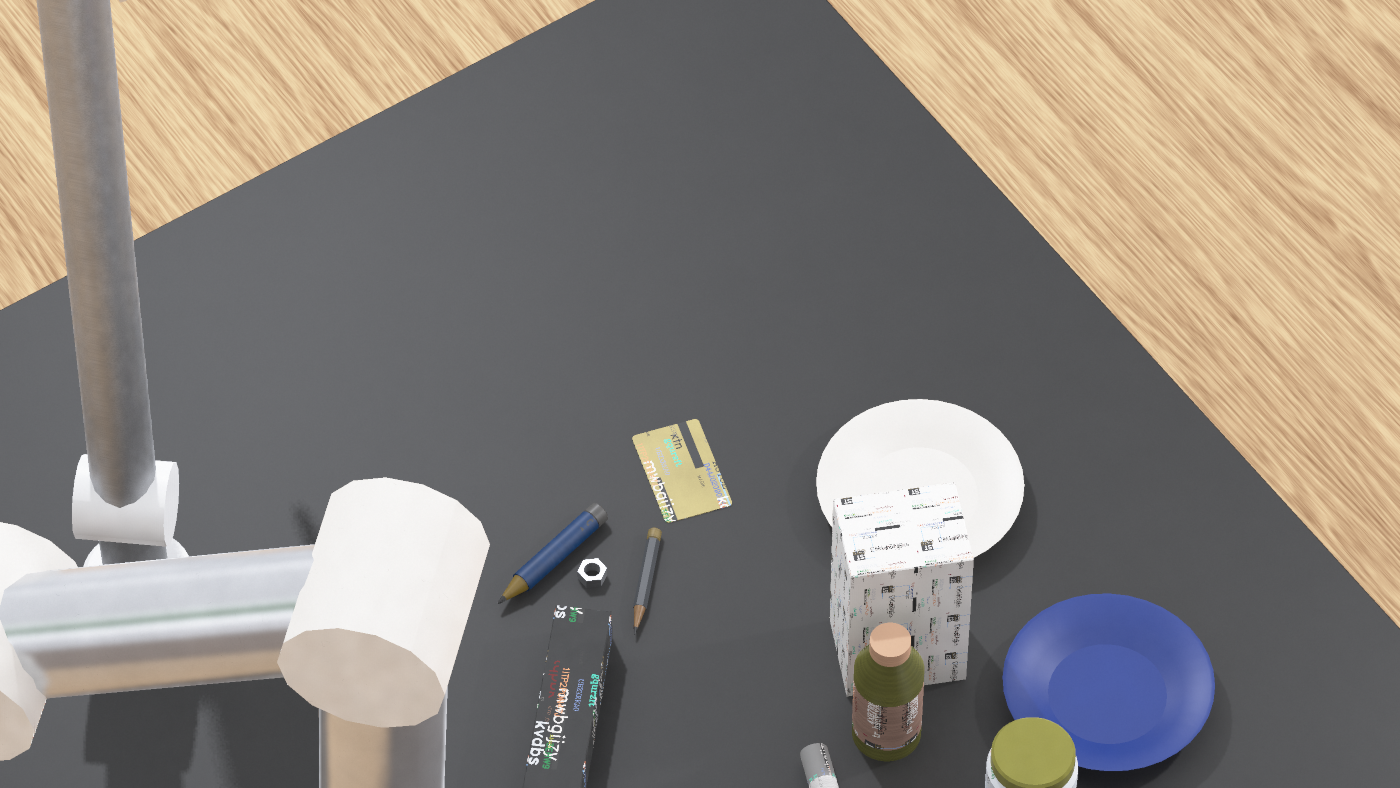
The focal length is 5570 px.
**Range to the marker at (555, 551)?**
13.8 ft.

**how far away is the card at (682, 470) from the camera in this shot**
14.0 ft.

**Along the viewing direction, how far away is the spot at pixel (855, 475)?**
14.0 ft.

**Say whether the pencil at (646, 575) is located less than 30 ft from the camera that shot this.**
Yep.

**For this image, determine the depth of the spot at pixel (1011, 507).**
13.9 ft.

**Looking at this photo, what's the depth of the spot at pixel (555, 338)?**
14.2 ft.

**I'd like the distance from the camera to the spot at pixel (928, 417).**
14.0 ft.

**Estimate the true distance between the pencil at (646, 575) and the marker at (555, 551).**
0.2 ft.

